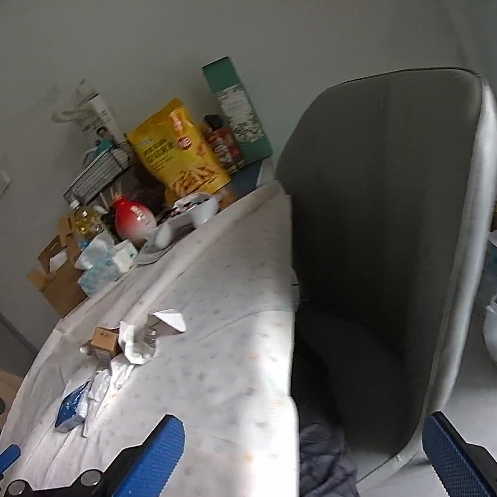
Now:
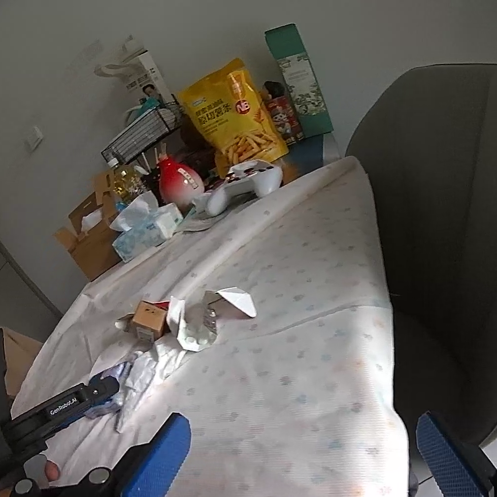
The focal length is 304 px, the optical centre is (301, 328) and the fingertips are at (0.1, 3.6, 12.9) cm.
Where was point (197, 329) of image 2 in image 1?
[143, 347]
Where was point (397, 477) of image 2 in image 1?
[285, 445]
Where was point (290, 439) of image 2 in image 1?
[202, 421]
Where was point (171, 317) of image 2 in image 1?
[121, 339]
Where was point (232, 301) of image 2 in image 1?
[166, 320]
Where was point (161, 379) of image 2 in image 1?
[115, 389]
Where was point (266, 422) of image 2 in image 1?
[186, 410]
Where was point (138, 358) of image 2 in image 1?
[98, 375]
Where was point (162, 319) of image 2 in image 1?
[114, 341]
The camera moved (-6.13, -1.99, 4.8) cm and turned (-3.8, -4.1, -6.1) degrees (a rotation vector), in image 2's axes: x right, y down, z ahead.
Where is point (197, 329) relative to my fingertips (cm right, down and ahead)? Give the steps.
Same point in image 1: (143, 347)
Lens distortion: too large to triangulate
Depth ≈ 29.3 cm
Right of the camera ≈ -10.5 cm
Down from the camera ≈ 0.1 cm
From the fingertips = (right, down, depth) - fingertips = (-10.5, 0.1, 29.3) - (0.1, 3.6, 12.9) = (-10.6, -3.5, 16.4) cm
Between the fingers? no
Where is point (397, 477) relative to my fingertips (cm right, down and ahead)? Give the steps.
Same point in image 1: (285, 445)
Lens distortion: too large to triangulate
Depth ≈ 15.7 cm
Right of the camera ≈ 5.6 cm
Down from the camera ≈ 8.7 cm
From the fingertips = (right, down, depth) - fingertips = (5.6, 8.7, 15.7) - (0.1, 3.6, 12.9) = (5.5, 5.1, 2.8) cm
Between the fingers? no
